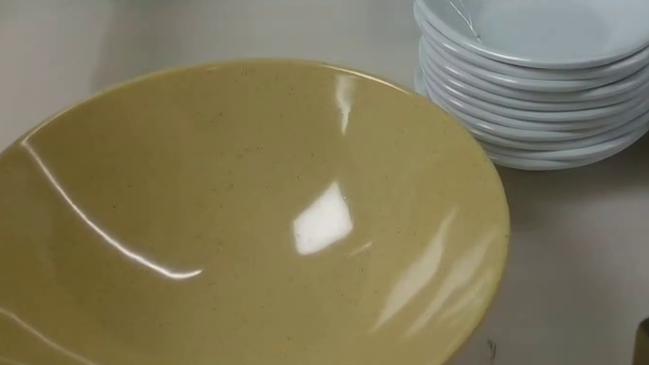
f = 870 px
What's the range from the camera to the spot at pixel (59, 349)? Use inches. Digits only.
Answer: 13.8
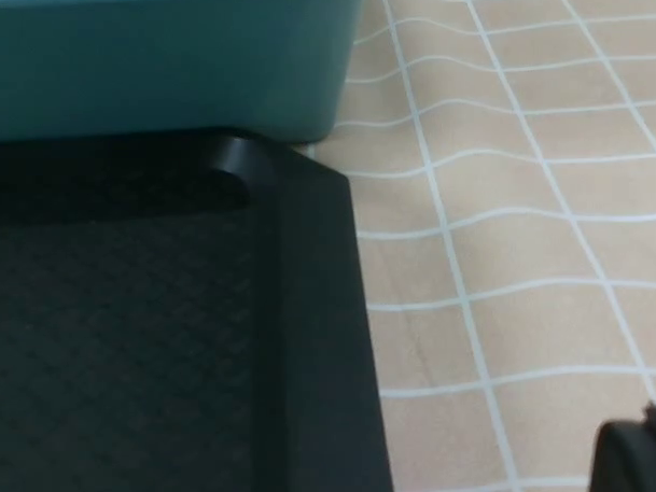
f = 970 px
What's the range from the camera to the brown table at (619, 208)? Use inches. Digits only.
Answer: 14.8
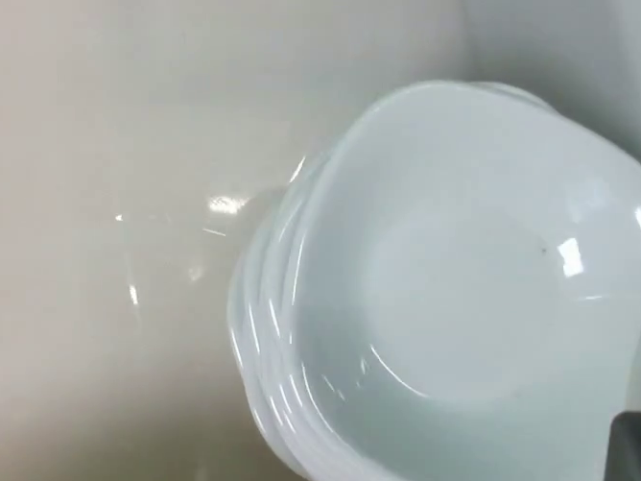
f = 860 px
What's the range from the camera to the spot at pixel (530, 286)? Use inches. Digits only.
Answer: 11.0
